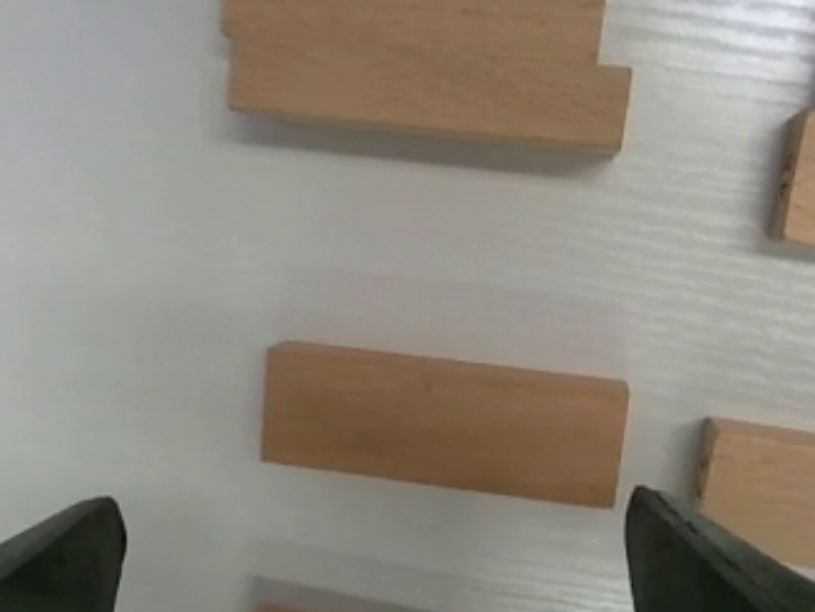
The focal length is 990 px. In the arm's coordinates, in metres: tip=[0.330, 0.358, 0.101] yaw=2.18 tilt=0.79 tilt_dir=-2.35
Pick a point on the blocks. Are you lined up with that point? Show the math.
Blocks: at (446, 424)
Spot straight below the gripper: (431, 458)
Error right in the picture ≈ 0.003 m
Error up in the picture ≈ 0.006 m
Picture right, in the arm's axes = (cos(yaw), sin(yaw)) = (cos(2.18), sin(2.18)) = (-0.572, 0.820)
Picture up, in the arm's axes = (-sin(yaw), cos(yaw)) = (-0.820, -0.572)
Move = error right * picture right + error up * picture up = 0.003 * (-0.572, 0.820) + 0.006 * (-0.820, -0.572) = (-0.007, -0.001) m
Target = tip + move = (0.330, 0.358) + (-0.007, -0.001) = (0.323, 0.357) m
Length of the move = sqrt((-0.007)^2 + (-0.001)^2) = 0.007 m
Lined up (within 0.02 m)? 0.007 < 0.02, so yes
